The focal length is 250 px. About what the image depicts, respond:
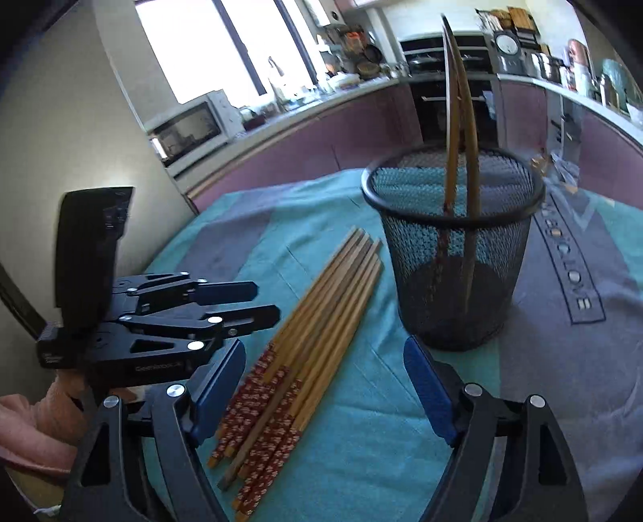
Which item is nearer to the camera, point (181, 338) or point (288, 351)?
point (181, 338)

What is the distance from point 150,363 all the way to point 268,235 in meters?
0.233

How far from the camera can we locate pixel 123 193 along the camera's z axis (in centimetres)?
9.6

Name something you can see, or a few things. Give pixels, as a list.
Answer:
- mesh holder (454, 281)

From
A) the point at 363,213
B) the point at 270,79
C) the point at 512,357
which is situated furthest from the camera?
the point at 270,79

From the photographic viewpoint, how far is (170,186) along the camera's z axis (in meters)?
0.504

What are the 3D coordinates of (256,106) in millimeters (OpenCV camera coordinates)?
(-425, -1087, 1247)

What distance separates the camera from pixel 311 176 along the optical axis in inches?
40.70

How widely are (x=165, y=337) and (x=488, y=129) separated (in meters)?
2.532

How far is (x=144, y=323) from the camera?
0.103m

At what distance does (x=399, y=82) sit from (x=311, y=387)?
8.232ft

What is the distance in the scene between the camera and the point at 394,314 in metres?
0.164

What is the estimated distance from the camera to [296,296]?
21.1 cm

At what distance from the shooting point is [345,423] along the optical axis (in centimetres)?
12.5

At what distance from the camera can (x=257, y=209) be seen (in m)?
0.355

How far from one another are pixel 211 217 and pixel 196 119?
62.5 centimetres

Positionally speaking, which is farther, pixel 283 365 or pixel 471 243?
pixel 283 365

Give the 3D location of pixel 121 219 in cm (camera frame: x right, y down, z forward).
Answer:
(-11.0, -3.2, 9.9)
